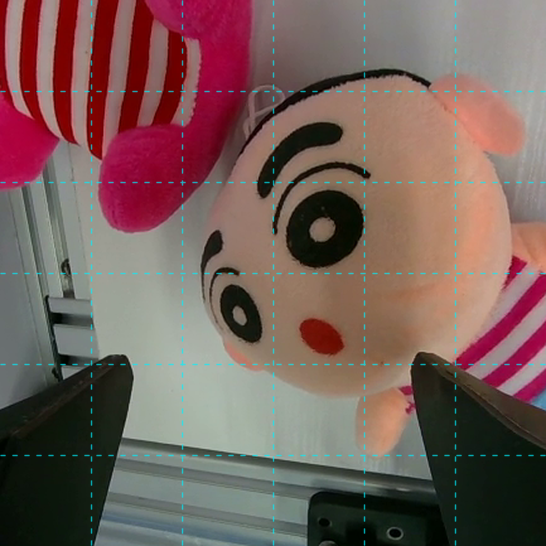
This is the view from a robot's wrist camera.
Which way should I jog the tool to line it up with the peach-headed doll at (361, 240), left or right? Right.
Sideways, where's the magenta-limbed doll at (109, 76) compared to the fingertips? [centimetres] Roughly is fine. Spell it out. Left by six centimetres.
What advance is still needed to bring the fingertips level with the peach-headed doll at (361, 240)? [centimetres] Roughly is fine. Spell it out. Two centimetres.
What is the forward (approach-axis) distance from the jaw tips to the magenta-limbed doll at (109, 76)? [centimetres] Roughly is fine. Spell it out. Nine centimetres.
